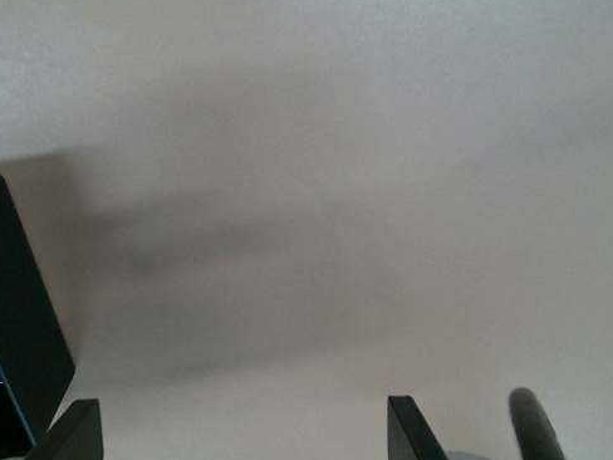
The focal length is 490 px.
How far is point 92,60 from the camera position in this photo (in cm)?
37.0

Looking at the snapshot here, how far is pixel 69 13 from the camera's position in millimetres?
357

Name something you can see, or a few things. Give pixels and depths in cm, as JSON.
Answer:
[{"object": "tray", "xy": [10, 289], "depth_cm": 38.2}]

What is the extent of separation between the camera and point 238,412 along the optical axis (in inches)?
19.85

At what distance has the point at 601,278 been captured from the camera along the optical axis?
0.446 metres

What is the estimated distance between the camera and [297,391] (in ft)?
1.619

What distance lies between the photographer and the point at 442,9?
36.1cm

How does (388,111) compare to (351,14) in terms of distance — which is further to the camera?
(388,111)

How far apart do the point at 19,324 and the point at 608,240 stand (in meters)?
0.504

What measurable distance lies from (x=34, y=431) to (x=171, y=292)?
0.159 metres

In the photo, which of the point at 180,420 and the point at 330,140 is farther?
the point at 180,420

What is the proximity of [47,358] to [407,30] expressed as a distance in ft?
1.349

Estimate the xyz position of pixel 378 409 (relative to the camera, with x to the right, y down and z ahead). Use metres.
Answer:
(0.073, 0.183, 0.502)

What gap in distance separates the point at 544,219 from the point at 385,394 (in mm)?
224

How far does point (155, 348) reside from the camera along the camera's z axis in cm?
47.3

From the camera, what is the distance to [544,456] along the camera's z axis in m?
0.103

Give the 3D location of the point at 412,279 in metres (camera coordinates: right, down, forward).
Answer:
(0.095, 0.045, 0.445)

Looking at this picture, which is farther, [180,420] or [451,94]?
[180,420]
